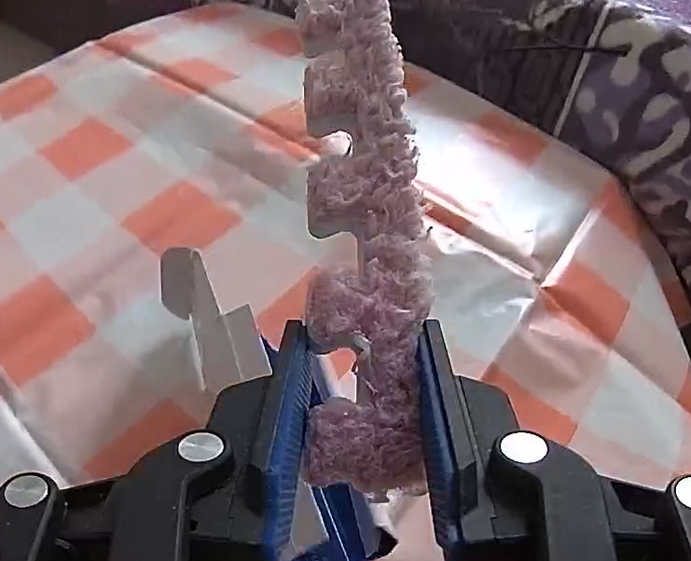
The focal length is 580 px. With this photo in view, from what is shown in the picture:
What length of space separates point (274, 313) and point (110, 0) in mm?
676

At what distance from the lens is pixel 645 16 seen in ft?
1.336

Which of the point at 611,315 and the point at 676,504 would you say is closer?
the point at 676,504

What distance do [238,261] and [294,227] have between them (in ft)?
0.134

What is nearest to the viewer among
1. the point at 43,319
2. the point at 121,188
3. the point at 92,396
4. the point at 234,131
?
the point at 92,396

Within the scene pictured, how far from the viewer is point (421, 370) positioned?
0.107 m

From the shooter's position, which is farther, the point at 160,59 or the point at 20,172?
the point at 160,59

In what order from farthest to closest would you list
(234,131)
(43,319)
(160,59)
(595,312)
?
(160,59), (234,131), (595,312), (43,319)

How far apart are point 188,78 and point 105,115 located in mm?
74

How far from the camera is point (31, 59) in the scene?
0.973 m

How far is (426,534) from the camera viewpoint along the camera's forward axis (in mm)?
226

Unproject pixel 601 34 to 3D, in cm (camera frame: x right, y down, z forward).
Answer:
(21.4, -20.1, 41.4)

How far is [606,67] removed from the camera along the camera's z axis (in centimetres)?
41.5

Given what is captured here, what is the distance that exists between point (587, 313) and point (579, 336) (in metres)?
0.023

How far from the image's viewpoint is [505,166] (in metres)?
0.393

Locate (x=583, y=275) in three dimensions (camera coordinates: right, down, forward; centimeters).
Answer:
(14.4, 0.0, 33.1)

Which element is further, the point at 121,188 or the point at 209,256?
the point at 121,188

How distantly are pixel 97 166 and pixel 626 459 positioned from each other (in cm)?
36.9

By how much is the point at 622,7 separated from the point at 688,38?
65 millimetres

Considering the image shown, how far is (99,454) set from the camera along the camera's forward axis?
0.238 meters

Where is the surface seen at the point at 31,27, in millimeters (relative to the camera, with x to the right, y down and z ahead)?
(-681, -513, 1007)

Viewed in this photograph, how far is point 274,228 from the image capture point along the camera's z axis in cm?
33.9

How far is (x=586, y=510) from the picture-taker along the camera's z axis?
2.60 inches
